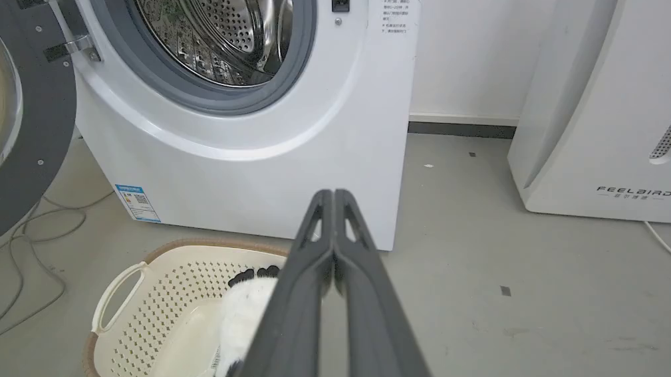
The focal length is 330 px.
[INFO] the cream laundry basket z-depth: 19.5 inches.
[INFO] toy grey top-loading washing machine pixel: Toy grey top-loading washing machine not visible.
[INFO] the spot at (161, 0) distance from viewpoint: 28.2 inches.
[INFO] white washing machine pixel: (248, 169)
